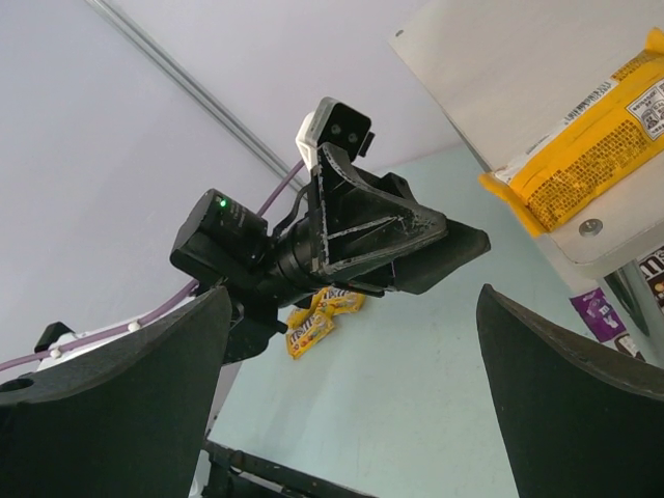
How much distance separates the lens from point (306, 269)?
34.8 centimetres

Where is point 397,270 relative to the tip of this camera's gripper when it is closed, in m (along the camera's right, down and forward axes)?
(0.041, -0.002, 0.170)

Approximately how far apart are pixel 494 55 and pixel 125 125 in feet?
2.81

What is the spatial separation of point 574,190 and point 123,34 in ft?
3.57

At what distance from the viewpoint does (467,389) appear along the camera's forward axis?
617 mm

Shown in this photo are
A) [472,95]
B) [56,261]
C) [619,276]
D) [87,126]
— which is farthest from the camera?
[87,126]

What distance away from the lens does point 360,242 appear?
28.9 centimetres

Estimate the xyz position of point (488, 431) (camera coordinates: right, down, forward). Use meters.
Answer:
(0.202, 0.235, 0.565)

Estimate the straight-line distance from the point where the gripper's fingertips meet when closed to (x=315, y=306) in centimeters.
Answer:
80.7

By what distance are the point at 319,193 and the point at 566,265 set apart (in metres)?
0.17

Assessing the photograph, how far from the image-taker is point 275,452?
80.3 cm

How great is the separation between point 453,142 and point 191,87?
64.4 cm

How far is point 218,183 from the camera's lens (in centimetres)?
114.4

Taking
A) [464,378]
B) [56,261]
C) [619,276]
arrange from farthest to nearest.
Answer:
[56,261], [464,378], [619,276]

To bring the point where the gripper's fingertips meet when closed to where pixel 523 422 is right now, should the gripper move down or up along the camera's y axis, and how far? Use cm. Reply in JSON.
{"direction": "down", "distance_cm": 2.6}

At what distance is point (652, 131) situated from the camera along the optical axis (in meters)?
0.23

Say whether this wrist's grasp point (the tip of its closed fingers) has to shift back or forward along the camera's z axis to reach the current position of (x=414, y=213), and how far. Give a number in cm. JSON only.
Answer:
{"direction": "forward", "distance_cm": 11.6}

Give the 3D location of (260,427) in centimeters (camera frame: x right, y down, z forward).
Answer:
(-13.6, 34.4, 86.6)

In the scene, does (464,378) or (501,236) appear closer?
(464,378)

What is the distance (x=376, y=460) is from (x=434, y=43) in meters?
0.57

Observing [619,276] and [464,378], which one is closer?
[619,276]

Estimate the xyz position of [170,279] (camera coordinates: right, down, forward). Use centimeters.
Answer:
(-36.3, 6.9, 103.0)

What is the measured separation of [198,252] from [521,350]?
0.937ft

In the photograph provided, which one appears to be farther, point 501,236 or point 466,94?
point 501,236

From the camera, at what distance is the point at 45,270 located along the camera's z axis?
86.7 centimetres

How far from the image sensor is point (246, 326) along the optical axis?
15.23 inches

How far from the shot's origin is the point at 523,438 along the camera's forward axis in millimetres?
107
